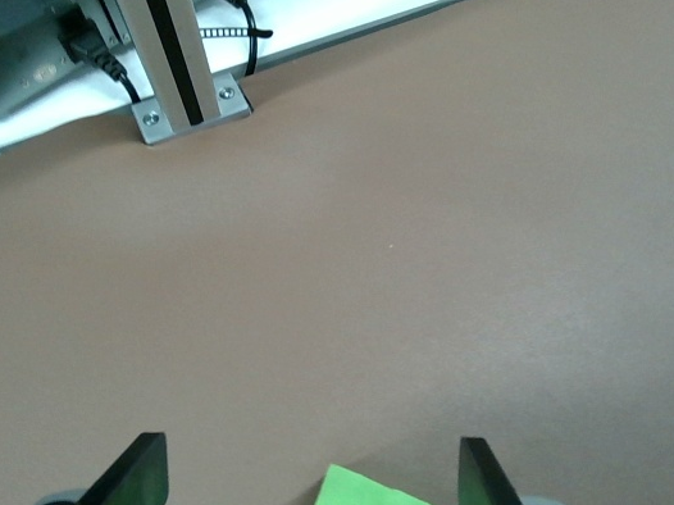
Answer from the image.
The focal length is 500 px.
So how far away from us is the spot at pixel <536, 414> in this picture?

The depth is 0.281 metres.

What's the depth to the spot at pixel <609, 399>?

I'd estimate 0.285 metres.

What is the depth value of the spot at pixel <469, 427>?

0.278 metres, roughly.

whats closer to the camera the spot at pixel <250, 232> or the spot at pixel <49, 403>

Pretty sure it's the spot at pixel <49, 403>.

Depth to the spot at pixel <337, 137>, please.

About 0.375 metres.

What's the straight distance from the spot at pixel <337, 137> over to the spot at pixel <527, 256>?

That's roughly 0.161 metres.

